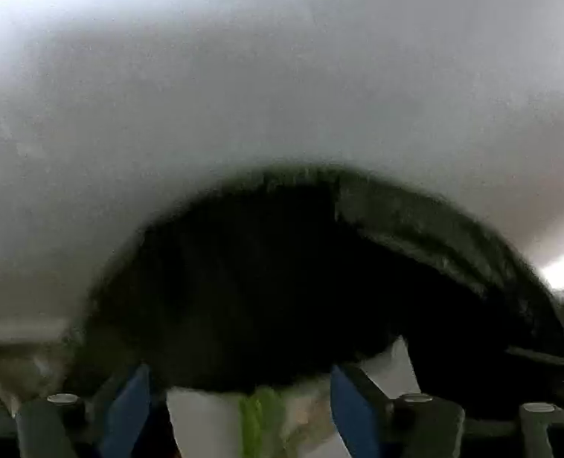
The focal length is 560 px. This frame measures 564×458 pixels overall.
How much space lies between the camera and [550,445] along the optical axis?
8.6 cm

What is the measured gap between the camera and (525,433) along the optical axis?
84 mm

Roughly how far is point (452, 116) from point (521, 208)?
0.548ft

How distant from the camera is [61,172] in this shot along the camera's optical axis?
274 millimetres

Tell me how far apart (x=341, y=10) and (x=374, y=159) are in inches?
4.72

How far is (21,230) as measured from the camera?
325mm

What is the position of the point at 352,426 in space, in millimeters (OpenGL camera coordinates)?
(16, -43, -115)

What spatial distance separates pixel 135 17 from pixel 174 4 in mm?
15

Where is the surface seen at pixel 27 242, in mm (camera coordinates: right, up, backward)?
(-167, -9, -341)

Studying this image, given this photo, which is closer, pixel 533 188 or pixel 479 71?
pixel 479 71

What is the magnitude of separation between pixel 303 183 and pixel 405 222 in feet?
0.192

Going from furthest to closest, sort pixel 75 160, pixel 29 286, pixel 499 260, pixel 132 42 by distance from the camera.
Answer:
pixel 29 286 > pixel 499 260 > pixel 75 160 > pixel 132 42

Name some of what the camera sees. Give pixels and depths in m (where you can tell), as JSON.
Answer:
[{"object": "white table", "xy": [173, 68], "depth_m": 0.217}, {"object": "green wrapper", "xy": [257, 450]}, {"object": "black trash bag", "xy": [322, 276], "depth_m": 0.296}]

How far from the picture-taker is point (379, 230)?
0.966 feet

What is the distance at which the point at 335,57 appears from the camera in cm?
22.6

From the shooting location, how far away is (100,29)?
18.8cm

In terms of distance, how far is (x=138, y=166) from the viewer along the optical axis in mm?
279

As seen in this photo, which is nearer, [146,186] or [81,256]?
[146,186]
